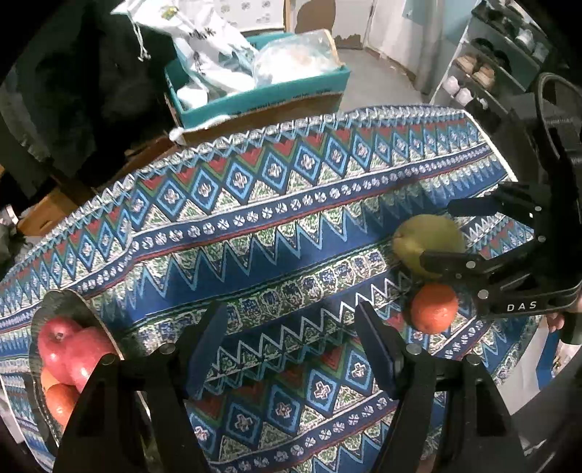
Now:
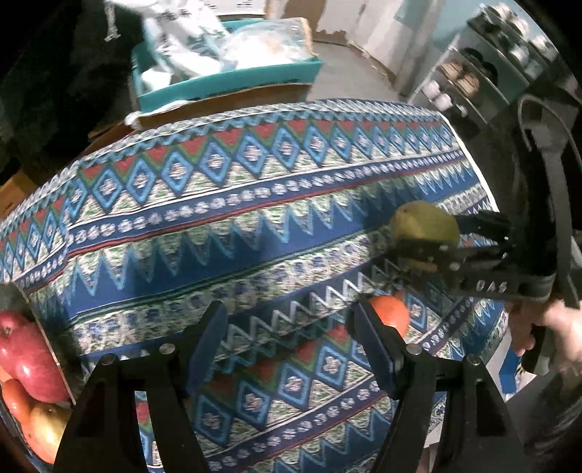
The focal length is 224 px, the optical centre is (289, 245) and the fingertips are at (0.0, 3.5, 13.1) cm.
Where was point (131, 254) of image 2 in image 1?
[202, 258]
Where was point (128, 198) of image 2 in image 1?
[194, 206]
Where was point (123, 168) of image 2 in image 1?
[184, 179]
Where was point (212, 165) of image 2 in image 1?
[272, 173]
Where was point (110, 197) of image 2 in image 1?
[175, 205]
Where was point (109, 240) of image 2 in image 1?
[178, 245]
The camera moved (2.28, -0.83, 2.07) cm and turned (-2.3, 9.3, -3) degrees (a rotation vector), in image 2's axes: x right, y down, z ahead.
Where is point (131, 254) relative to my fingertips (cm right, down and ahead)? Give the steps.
In image 1: (202, 258)
Lens distortion: too large to triangulate
Estimated depth ≈ 14.2 cm
Right of the camera ≈ -12.3 cm
Down from the camera ≈ 0.7 cm
Offset = (right, down, depth) − fingertips = (-12.3, 0.7, 14.2) − (0.0, 3.5, 13.1) = (-12.3, -2.8, 1.1) cm
If I closed now, would that point be between the fingertips? no
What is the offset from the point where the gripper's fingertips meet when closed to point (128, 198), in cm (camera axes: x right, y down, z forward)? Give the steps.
In image 1: (194, 206)
Lens distortion: too large to triangulate
Estimated depth ≈ 15.5 cm
Right of the camera ≈ -14.0 cm
Down from the camera ≈ -4.1 cm
Offset = (right, down, depth) − fingertips = (-14.0, -4.1, 15.5) − (0.0, 3.5, 13.1) = (-14.0, -7.6, 2.4) cm
If I closed now, would that point be between the fingertips? no
